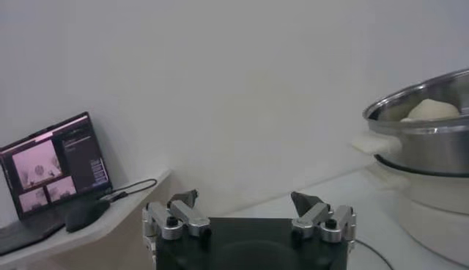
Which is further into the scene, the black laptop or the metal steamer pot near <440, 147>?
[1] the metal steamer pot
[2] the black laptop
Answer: [2] the black laptop
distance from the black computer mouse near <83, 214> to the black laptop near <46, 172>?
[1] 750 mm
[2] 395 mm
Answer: [2] 395 mm
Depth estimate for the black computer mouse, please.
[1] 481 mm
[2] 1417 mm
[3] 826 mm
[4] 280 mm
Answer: [1] 481 mm
